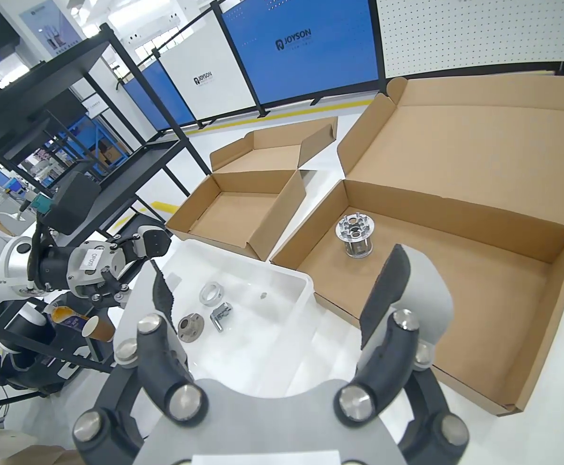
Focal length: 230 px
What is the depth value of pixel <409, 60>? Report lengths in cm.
129.0 cm

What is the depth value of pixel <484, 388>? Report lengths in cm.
21.2 cm

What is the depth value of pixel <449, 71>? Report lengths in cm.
125.9 cm

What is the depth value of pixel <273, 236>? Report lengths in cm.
45.8 cm

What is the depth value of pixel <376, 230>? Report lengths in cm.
38.6 cm

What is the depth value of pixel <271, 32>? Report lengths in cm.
171.5 cm

